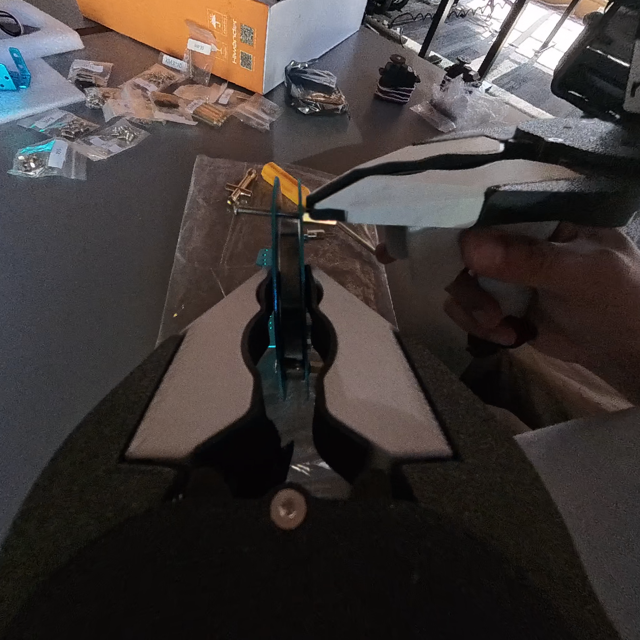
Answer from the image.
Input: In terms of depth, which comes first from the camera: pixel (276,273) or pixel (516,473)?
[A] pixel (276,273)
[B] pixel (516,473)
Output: B
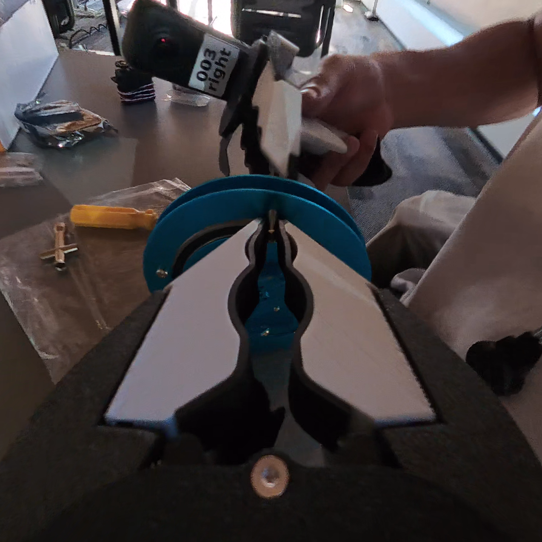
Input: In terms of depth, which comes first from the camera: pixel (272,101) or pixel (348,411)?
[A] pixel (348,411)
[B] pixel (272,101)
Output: A
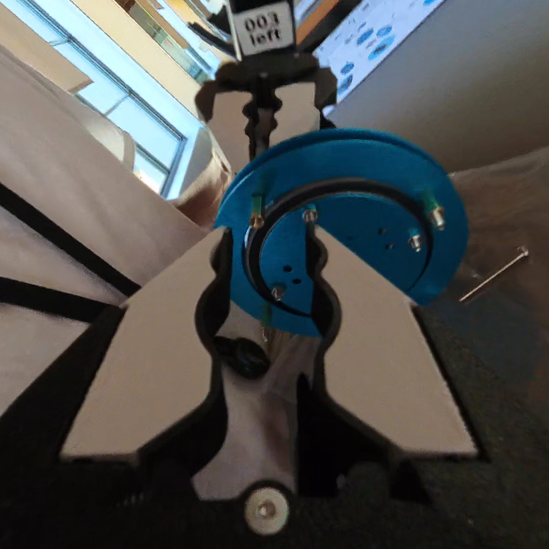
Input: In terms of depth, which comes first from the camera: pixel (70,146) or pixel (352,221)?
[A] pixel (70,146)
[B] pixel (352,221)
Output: B
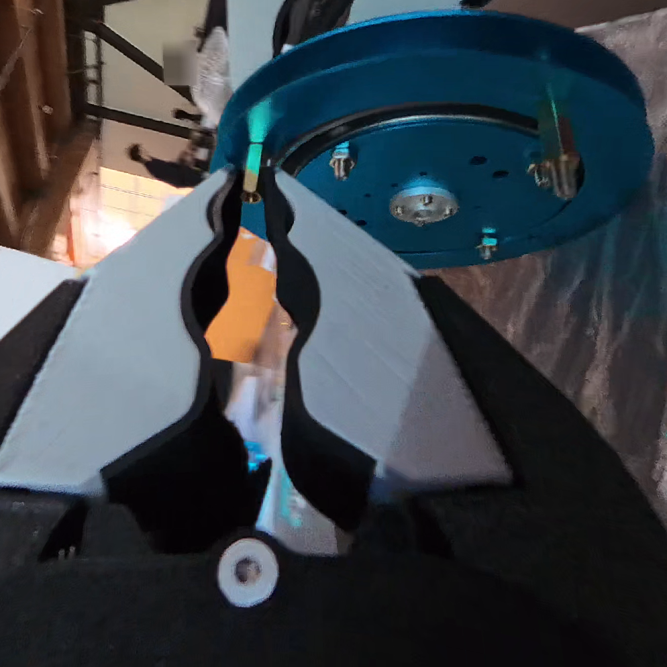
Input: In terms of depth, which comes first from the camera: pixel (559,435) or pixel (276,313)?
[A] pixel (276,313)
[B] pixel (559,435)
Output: B
